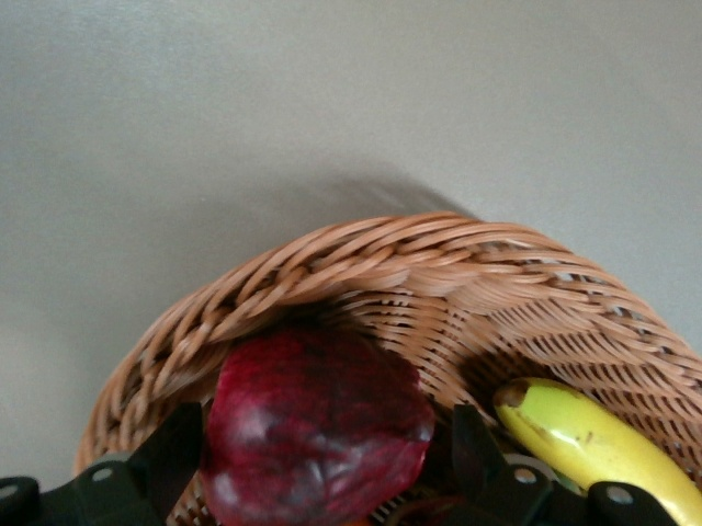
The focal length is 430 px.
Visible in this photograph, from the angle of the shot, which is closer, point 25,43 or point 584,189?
point 25,43

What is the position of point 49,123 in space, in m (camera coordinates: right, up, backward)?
(-0.125, 0.060, -0.173)

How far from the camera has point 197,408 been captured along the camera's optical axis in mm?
146

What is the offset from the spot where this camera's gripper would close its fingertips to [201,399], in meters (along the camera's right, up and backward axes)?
(-0.053, 0.008, -0.010)

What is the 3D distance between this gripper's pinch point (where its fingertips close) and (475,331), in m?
0.08

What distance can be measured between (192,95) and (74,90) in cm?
4.7

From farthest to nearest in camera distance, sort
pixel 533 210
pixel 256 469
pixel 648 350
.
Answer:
1. pixel 533 210
2. pixel 648 350
3. pixel 256 469

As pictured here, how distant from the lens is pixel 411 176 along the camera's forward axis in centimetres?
19.3

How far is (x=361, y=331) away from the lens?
19.3cm

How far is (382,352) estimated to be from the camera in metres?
0.16

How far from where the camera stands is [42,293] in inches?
7.45

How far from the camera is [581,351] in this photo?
0.590ft

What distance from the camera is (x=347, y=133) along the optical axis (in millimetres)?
186

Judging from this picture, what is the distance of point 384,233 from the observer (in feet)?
0.42

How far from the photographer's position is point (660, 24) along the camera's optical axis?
189 millimetres

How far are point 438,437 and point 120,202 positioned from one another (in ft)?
0.62

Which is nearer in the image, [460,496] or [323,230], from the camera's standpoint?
[323,230]

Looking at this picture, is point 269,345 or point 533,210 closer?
point 269,345

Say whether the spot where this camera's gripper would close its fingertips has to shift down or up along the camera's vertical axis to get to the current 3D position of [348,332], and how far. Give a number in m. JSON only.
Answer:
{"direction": "up", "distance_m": 0.037}

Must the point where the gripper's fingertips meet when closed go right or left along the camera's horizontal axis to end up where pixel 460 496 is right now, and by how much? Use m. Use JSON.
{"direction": "right", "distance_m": 0.059}

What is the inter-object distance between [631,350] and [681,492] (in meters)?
0.08

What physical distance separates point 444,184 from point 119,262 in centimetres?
15.2

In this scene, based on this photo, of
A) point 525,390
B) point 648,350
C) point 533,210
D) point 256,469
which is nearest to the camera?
point 256,469

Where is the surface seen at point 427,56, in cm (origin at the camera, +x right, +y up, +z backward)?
(3.1, 9.1, -18.2)

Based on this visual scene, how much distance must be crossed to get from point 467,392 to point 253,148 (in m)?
0.16

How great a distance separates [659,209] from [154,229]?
0.24m

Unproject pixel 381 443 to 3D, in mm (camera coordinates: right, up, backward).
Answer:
(8, -56, -134)
